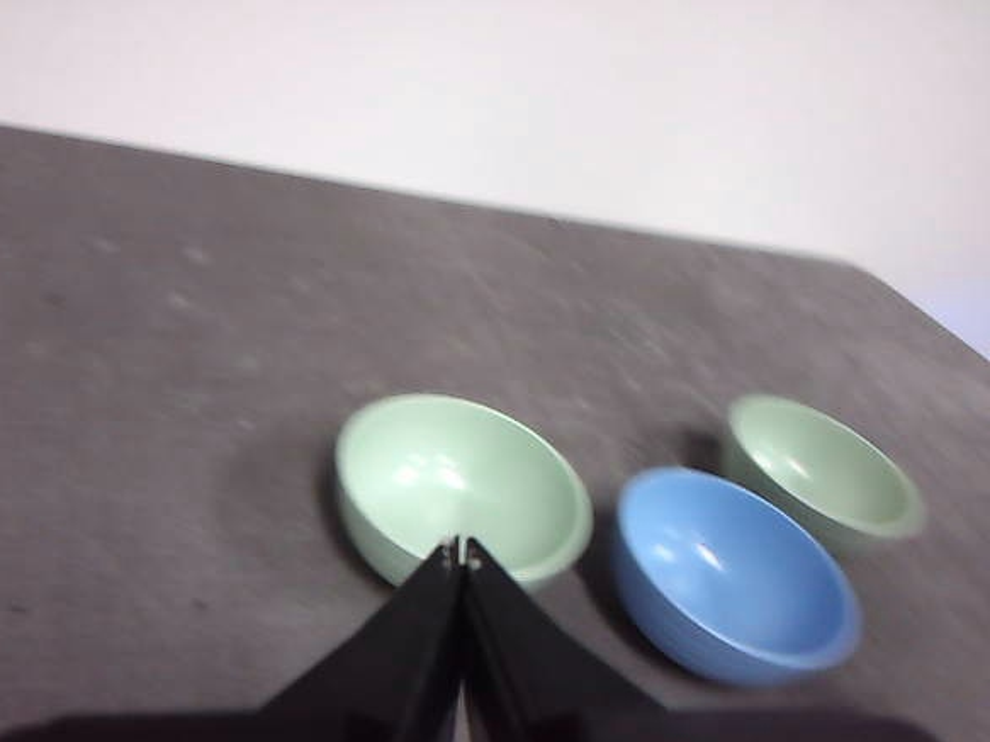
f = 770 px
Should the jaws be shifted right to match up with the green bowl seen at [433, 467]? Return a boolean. False
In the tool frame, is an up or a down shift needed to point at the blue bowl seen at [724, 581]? You'd move down.
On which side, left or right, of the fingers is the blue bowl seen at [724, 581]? Hmm, right.
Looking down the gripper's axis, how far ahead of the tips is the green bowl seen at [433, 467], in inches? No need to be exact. 12 in in the pointing direction.
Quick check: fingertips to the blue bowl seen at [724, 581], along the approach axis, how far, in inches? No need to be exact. 12 in more.
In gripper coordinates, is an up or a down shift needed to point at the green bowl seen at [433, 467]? Move the gripper down.
